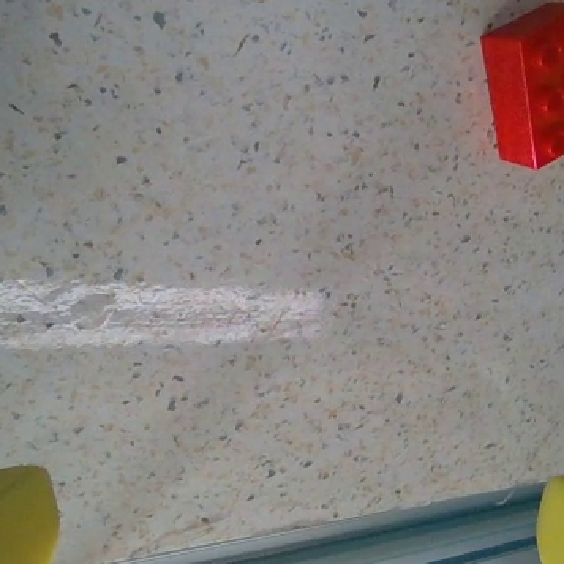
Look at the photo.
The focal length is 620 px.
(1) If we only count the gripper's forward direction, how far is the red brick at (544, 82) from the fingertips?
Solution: 0.147 metres more.
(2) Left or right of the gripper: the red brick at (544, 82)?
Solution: Confirmed: right.
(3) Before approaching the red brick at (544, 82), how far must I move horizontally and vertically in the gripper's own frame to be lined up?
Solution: Shift 0.082 metres to the right and 0.038 metres up.
